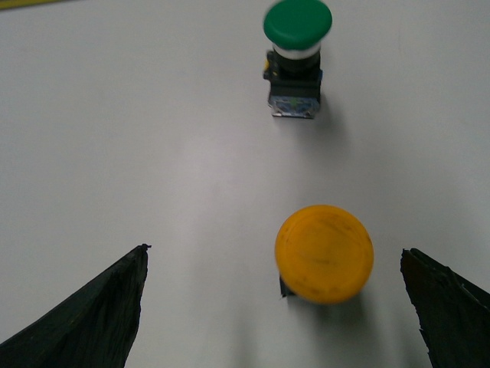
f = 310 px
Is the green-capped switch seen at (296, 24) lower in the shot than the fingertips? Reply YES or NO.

NO

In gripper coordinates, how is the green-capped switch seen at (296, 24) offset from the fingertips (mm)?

right 20 mm, then up 64 mm, then forward 117 mm

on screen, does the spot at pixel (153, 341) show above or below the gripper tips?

below

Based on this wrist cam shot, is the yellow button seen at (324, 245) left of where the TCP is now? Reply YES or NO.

NO

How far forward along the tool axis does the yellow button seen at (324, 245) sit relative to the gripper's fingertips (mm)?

16 mm

